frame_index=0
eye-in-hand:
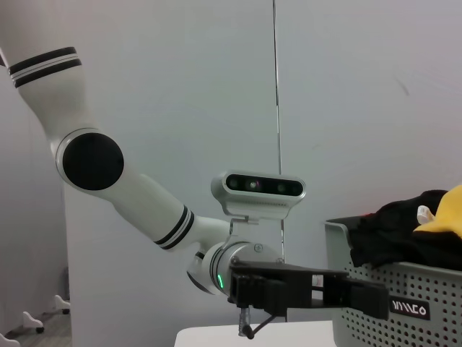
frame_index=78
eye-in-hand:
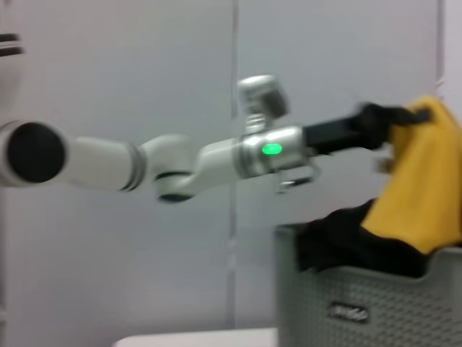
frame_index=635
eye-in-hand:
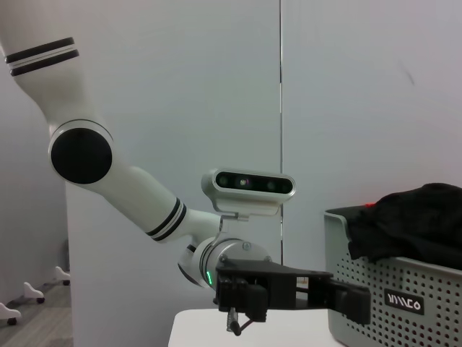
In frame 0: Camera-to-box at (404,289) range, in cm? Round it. 55
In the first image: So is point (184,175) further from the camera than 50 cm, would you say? Yes.
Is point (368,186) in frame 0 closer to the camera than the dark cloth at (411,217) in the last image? No.
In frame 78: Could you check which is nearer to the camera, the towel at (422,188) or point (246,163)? towel at (422,188)
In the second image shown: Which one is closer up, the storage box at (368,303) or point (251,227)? storage box at (368,303)
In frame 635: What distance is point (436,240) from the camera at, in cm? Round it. 58
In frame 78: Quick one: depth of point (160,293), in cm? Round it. 83
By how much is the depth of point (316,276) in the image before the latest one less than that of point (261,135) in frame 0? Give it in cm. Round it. 24
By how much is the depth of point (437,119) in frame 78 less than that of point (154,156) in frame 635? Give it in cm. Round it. 34
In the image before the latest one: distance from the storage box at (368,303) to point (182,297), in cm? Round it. 41
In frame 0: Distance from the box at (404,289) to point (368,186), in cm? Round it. 33
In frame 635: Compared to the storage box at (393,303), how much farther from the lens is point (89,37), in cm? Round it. 24
